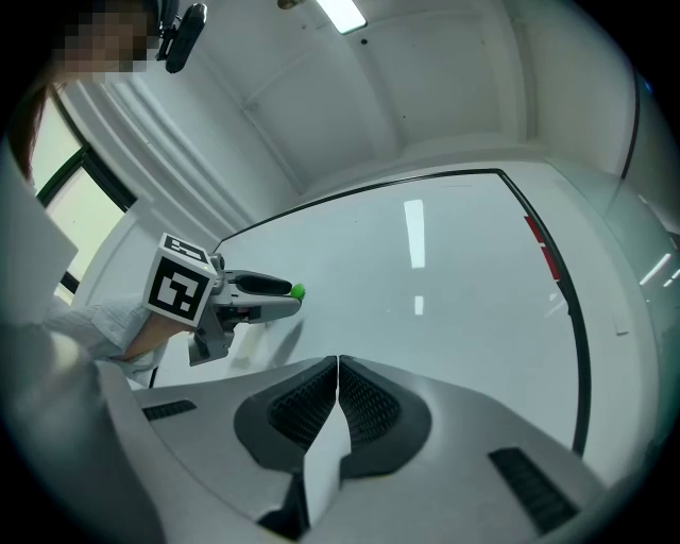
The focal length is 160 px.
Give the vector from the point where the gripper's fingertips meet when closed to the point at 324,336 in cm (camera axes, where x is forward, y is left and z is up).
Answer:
(10.4, 1.2, -3.1)

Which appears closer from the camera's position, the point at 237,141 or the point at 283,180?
the point at 237,141

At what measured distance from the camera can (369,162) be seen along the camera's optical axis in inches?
70.11

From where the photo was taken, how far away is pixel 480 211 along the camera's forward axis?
0.211 metres

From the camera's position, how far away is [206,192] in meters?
0.920

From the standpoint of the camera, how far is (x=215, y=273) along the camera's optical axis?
0.437 ft

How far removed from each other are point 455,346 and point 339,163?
2311mm

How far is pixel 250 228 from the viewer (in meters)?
0.669

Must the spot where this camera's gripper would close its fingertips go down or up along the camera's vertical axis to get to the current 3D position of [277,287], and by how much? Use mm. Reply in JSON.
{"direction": "up", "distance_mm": 31}

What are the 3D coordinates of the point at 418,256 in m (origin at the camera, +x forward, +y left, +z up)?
(0.219, -0.116, 0.026)

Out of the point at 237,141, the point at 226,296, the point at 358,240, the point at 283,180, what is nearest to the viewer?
the point at 226,296

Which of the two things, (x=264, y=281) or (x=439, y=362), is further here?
(x=264, y=281)

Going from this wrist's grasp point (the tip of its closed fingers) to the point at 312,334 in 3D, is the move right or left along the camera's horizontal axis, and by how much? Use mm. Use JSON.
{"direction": "left", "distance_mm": 29}

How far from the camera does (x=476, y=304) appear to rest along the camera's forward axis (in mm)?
149

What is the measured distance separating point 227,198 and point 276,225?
79.2cm

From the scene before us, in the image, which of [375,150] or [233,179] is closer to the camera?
[233,179]

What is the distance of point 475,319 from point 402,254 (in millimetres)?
132

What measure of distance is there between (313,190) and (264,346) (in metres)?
2.153

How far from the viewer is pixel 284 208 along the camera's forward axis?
74.19 inches

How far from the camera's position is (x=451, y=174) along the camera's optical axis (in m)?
0.302

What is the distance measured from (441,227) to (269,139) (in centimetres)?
234.2

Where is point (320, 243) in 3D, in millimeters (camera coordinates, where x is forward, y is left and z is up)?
(339, 39, 66)

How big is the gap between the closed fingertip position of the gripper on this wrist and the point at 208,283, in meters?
0.127

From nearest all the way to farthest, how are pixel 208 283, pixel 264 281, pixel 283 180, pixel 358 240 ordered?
pixel 208 283
pixel 264 281
pixel 358 240
pixel 283 180

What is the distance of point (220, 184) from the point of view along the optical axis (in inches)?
33.42

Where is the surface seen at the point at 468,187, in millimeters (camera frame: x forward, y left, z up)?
(255, -267, 179)

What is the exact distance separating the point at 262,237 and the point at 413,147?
84.54 inches
